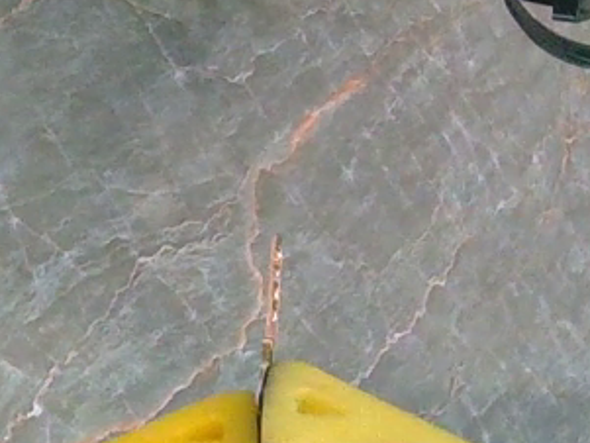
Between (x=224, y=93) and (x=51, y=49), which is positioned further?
(x=224, y=93)

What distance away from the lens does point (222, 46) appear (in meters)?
0.258

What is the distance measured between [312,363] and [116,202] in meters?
0.087

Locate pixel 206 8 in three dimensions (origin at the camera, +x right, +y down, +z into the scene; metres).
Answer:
(-0.030, -0.072, 0.256)

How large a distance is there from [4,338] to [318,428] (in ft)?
0.442

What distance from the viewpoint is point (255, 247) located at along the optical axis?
0.252 metres

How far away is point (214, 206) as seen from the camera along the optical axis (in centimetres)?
24.4

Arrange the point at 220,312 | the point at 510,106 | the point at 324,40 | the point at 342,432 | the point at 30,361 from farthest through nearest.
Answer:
1. the point at 510,106
2. the point at 324,40
3. the point at 220,312
4. the point at 30,361
5. the point at 342,432

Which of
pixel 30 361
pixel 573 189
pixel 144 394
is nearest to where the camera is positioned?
pixel 30 361

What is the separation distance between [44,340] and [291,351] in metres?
0.085

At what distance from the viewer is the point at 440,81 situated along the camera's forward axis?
0.342 metres

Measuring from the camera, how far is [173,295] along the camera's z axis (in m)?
0.228

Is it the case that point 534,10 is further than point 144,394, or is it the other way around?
point 534,10

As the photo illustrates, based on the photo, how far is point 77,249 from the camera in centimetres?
21.0

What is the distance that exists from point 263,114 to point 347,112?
4.3 cm

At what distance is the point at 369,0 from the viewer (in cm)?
31.8

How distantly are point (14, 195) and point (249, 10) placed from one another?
4.48 inches

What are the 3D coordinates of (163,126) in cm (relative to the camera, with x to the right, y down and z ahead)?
(-4.1, -2.9, 23.6)

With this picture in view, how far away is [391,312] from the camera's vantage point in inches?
11.47

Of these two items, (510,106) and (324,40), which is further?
(510,106)

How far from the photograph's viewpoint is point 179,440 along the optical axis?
0.258 ft

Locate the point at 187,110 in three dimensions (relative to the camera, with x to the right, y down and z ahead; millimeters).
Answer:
(-34, -35, 243)

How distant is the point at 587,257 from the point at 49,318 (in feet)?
0.943
